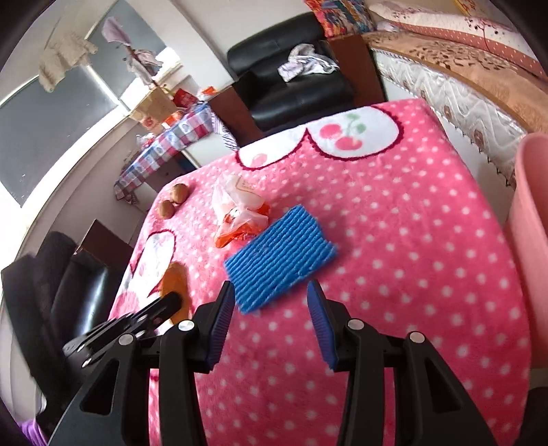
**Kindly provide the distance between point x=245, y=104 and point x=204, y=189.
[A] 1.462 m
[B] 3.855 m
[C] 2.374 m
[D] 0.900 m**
[D] 0.900 m

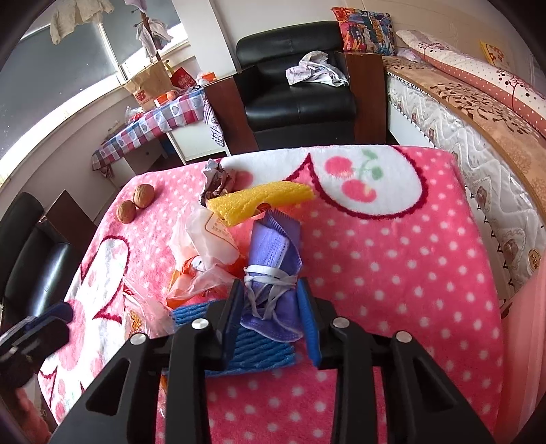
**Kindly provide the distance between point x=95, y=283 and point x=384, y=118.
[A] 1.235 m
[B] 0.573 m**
[A] 1.235 m

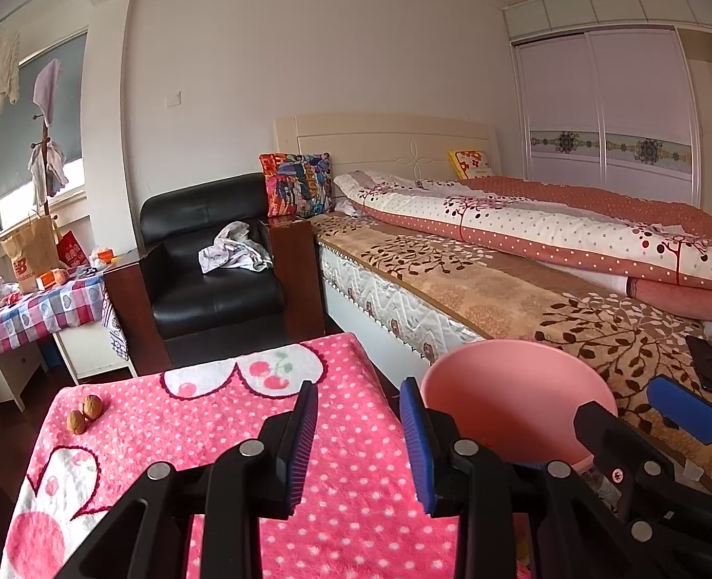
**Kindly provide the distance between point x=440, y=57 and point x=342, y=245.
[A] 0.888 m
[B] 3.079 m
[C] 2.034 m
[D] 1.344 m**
[C] 2.034 m

